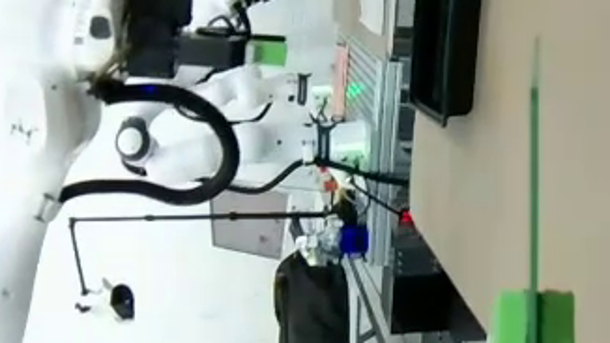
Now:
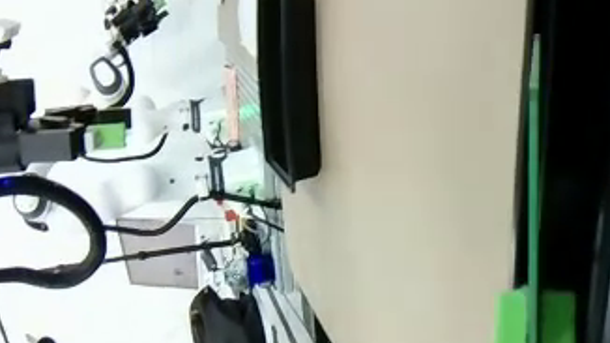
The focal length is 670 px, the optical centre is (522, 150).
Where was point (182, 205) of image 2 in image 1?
[285, 167]
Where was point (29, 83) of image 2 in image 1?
out of view
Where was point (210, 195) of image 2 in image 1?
[314, 161]
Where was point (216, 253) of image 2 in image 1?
[304, 224]
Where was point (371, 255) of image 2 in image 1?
[523, 183]
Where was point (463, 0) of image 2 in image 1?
out of view
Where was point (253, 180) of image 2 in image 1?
[359, 151]
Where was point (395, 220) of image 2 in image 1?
[561, 143]
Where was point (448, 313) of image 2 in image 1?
out of view
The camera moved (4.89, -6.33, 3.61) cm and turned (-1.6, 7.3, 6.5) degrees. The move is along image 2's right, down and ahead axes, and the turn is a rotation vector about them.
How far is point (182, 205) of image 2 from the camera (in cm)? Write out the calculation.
Same point in image 1: (285, 167)
Lens distortion: too large to triangulate
Depth ~ 173.1 cm
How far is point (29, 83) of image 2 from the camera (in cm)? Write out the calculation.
Same point in image 1: out of view, so can't triangulate
Depth ~ 52.2 cm
